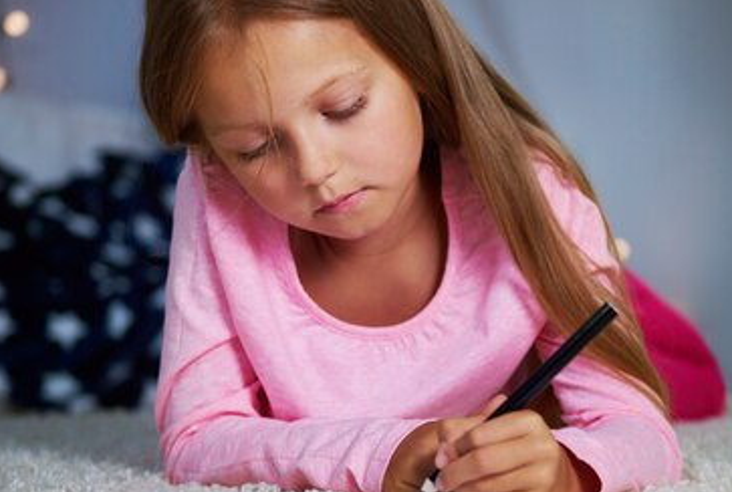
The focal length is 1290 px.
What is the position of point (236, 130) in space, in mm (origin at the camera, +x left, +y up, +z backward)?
(91, 81, -913)

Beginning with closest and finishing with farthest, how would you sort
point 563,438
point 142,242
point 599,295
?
point 563,438
point 599,295
point 142,242

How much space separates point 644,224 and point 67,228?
1031 millimetres

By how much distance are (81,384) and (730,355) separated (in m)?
1.06

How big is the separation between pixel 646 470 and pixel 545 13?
163cm

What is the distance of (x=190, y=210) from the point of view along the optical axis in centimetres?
112

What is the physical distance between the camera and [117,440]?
144cm

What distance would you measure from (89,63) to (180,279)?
226cm

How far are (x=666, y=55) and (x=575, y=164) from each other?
1.26m

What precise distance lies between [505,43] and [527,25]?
0.06 meters

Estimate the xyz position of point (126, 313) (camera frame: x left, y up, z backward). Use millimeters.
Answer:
(380, -107, -2056)

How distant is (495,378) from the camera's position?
1054mm

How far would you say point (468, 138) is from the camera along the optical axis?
3.26ft

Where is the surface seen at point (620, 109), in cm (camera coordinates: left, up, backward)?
(-46, 25, -233)

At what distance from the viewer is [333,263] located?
1134 millimetres

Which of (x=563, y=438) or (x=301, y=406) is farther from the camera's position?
(x=301, y=406)

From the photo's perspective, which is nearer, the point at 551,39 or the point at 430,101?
the point at 430,101

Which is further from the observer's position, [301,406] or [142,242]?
[142,242]

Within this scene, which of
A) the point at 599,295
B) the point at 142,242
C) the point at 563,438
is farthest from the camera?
the point at 142,242

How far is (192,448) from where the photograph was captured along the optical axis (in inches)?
39.2

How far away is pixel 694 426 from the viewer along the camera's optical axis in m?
1.47

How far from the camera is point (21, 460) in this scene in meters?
1.16

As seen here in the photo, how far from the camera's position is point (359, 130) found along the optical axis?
2.99ft
